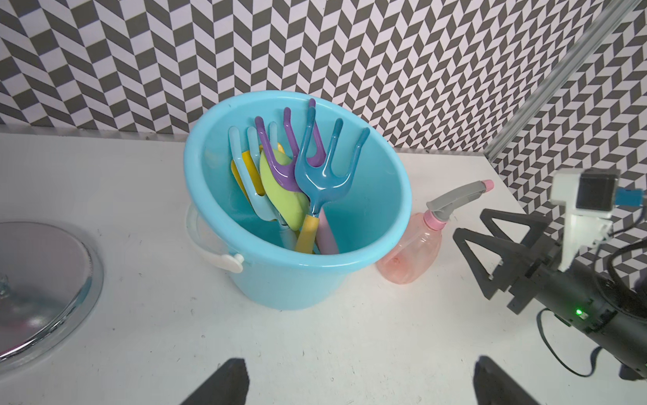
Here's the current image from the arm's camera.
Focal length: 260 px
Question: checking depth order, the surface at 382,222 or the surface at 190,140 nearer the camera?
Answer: That would be the surface at 190,140.

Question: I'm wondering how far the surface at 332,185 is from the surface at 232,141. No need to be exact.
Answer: The distance is about 0.12 m.

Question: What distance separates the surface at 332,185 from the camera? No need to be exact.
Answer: The depth is 0.32 m.

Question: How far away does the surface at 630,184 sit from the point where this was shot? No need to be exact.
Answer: The camera is 0.52 m from the surface at 630,184.

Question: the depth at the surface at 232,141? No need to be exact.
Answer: The surface at 232,141 sits about 0.29 m away.

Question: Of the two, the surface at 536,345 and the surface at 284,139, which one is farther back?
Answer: The surface at 536,345.

